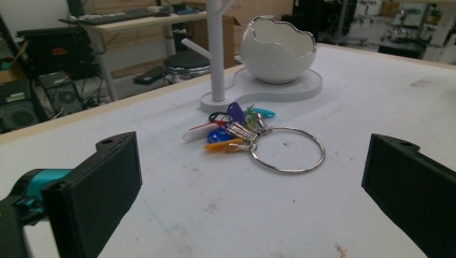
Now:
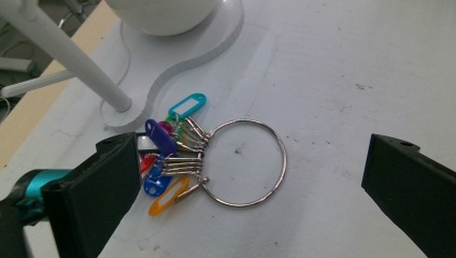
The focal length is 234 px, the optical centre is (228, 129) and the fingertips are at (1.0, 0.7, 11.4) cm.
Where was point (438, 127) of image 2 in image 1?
out of view
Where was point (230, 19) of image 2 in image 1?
[310, 85]
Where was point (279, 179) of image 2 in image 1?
[312, 166]
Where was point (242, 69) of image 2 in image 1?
[308, 110]
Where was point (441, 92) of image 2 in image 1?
out of view
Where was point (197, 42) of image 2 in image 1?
[282, 89]
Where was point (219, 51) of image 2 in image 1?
[296, 97]
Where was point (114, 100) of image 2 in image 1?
[217, 93]
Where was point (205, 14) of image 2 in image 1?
[294, 76]
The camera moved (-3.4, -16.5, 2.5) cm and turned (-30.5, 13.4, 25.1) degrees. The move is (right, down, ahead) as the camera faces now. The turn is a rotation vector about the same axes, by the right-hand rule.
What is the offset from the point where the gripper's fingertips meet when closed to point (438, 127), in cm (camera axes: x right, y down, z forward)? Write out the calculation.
In image 1: out of view, so can't triangulate
Depth ~ 21.5 cm
Right of the camera ~ 19.5 cm
Down from the camera ~ -0.2 cm
Offset = (right, down, depth) - fingertips = (19.5, -0.2, 21.5) - (1.0, 0.7, 11.4) = (18.5, -0.9, 10.1) cm
Between the fingers? no
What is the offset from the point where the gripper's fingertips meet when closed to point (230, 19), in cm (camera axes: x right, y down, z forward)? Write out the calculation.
In image 1: (310, 85)
Lens distortion: small
With the camera's turn undone = (310, 85) rotated by (30.5, -13.4, -25.1) degrees = (204, -96)
Disparity in y = -96 - 19 = -115 px
Pixels from centre = -96 - 129 = -225 px
Depth = (focal length * move down - pixels from centre * move ahead) / disparity = (234 * (-16.5) - (-225) * 2.5) / (-115) = (-3861 - (-562.5)) / (-115) = -3298.5 / (-115) = 28.7 cm
Right of the camera = (x - centre x) * depth / focal length = (230 - 228) * 28.7 / 234 = 0.2 cm
Down from the camera = (y - centre y) * depth / focal length = (19 - 129) * 28.7 / 234 = -13.5 cm
Offset = (right, down, depth) - fingertips = (0.2, -13.5, 28.7) - (1.0, 0.7, 11.4) = (-0.8, -14.2, 17.3) cm
Between the fingers? no
